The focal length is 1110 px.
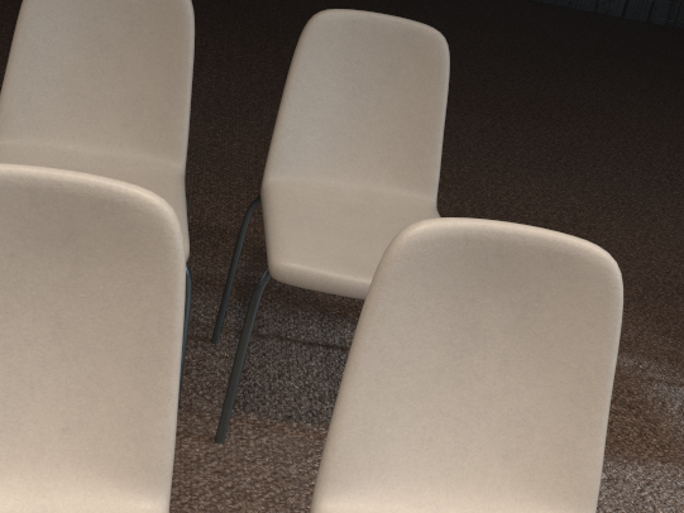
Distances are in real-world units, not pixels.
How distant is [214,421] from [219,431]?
84mm

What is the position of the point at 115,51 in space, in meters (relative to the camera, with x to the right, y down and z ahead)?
(-0.52, -0.48, 2.56)

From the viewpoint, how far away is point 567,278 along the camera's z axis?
5.32 ft

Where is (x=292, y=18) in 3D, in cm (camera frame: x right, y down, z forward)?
(-27, -130, 597)

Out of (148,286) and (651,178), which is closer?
(148,286)

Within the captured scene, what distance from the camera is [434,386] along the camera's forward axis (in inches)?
65.8

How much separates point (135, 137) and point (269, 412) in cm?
71

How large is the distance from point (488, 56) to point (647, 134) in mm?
1146

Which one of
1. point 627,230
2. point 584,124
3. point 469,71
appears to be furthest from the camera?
point 469,71

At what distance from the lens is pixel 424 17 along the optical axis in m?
6.65

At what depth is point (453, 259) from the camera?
159 cm

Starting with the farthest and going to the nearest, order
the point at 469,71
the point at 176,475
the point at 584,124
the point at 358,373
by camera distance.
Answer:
the point at 469,71 > the point at 584,124 > the point at 176,475 > the point at 358,373

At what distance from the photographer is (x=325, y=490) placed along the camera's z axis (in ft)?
5.39

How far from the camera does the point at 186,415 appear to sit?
2588mm

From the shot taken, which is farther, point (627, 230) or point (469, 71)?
point (469, 71)

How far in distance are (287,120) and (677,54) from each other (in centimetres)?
525

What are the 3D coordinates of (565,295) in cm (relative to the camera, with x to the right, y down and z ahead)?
(33, 6, 163)

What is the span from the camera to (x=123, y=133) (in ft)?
8.55

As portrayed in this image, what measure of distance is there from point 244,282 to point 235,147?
1035 mm

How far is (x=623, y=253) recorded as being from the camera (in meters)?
3.94

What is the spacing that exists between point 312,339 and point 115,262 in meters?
1.52

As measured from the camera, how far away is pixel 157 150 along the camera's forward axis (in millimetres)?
2605
